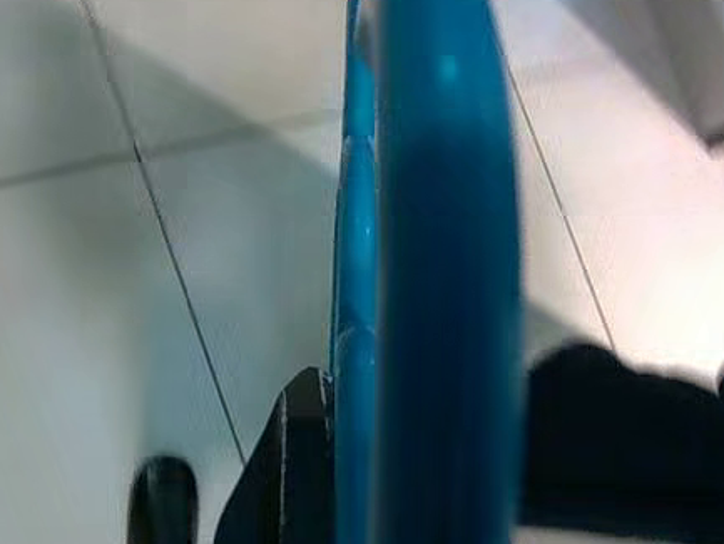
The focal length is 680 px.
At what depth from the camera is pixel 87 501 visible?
59.1cm

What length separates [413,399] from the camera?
0.046m

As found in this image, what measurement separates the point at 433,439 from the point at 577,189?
38.07 inches

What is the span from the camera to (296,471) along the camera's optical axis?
77 mm

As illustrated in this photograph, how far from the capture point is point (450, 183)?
0.044 meters

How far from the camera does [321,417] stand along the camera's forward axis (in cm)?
8.2

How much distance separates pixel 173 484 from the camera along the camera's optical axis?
604 millimetres

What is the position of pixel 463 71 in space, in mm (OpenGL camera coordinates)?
(7, 13, -46)

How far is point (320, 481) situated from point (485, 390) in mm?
37

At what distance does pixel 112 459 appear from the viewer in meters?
0.610

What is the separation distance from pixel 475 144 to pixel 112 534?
643 millimetres

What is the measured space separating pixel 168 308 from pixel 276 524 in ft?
2.051

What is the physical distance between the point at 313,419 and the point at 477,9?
0.165 ft

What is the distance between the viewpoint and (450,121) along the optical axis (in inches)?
1.76

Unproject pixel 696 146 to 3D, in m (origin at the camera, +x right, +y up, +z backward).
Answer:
(0.513, 0.193, -1.107)

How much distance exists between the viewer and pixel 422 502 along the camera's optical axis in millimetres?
46

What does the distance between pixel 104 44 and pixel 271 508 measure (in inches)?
29.83

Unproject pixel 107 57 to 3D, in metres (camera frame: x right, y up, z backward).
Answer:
(-0.275, 0.232, -0.723)
